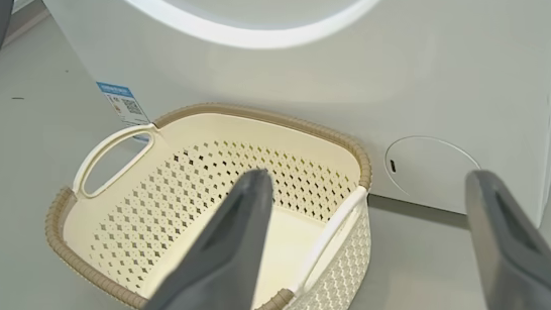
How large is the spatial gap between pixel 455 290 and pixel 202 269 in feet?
1.437

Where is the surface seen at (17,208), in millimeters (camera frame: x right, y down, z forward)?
(-376, 80, 785)

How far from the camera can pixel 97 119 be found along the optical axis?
3.034 feet

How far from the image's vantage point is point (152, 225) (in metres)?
0.601

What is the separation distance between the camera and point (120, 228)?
0.568 meters

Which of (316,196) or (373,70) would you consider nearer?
(373,70)

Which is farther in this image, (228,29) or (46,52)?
(46,52)

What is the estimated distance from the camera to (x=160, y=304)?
0.079 metres

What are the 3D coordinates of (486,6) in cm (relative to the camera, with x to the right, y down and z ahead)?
(15.3, -10.9, 34.8)

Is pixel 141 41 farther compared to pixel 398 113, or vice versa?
pixel 141 41

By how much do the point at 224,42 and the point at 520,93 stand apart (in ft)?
0.942

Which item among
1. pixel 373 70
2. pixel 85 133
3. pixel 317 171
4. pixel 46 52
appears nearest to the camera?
pixel 373 70

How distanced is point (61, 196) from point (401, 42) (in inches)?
13.89

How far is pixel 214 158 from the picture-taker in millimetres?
619

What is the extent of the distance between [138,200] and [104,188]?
0.151 ft

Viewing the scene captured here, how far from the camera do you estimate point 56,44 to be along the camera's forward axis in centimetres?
122.4

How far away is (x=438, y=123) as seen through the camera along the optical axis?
44.5 centimetres

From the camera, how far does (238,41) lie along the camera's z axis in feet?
1.666

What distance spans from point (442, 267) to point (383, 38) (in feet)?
0.787

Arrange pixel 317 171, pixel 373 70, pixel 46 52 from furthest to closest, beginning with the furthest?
pixel 46 52 → pixel 317 171 → pixel 373 70

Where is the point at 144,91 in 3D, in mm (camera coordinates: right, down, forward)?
(-161, -79, 656)

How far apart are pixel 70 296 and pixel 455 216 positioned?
457 millimetres

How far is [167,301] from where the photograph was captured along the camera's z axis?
0.080 metres
